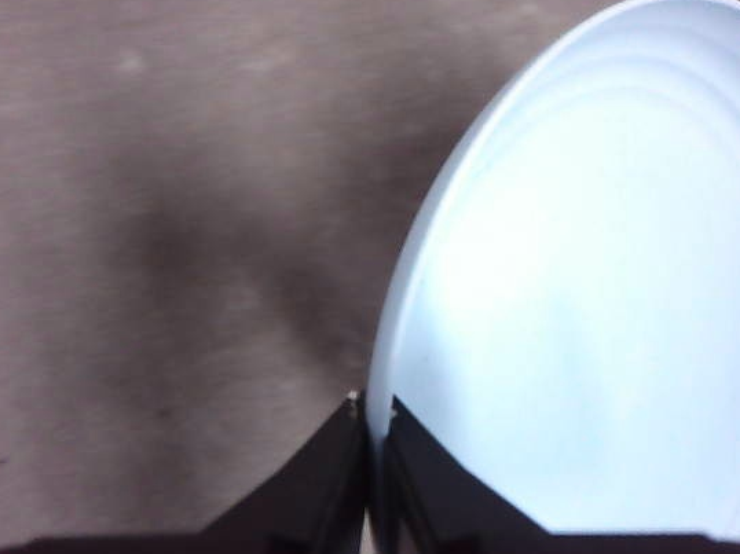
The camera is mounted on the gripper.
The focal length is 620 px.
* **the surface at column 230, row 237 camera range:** 338 millimetres.
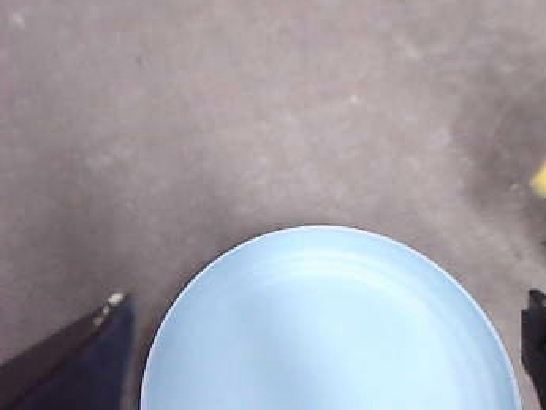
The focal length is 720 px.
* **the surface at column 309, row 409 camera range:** 396 millimetres.
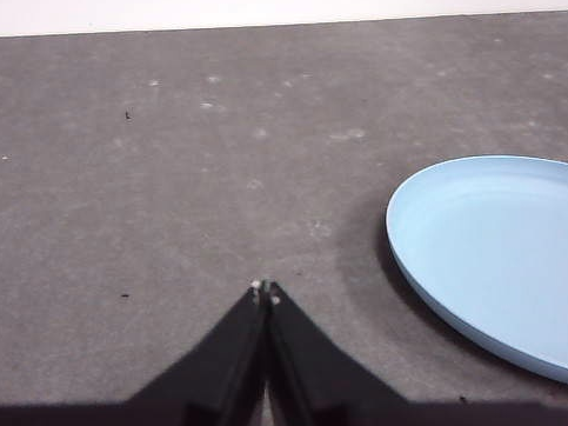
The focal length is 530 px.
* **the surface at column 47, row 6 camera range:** 683 millimetres.
